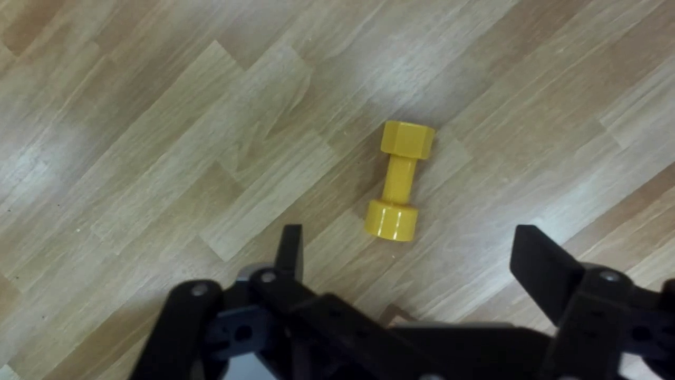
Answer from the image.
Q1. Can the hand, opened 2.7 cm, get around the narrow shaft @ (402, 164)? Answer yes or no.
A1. yes

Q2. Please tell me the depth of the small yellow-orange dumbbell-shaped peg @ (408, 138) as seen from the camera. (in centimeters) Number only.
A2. 21.8

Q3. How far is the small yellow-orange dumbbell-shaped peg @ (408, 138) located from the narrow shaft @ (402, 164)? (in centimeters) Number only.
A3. 1.6

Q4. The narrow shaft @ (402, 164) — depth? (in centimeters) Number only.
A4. 22.4

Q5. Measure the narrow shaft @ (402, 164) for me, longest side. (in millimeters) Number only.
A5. 28

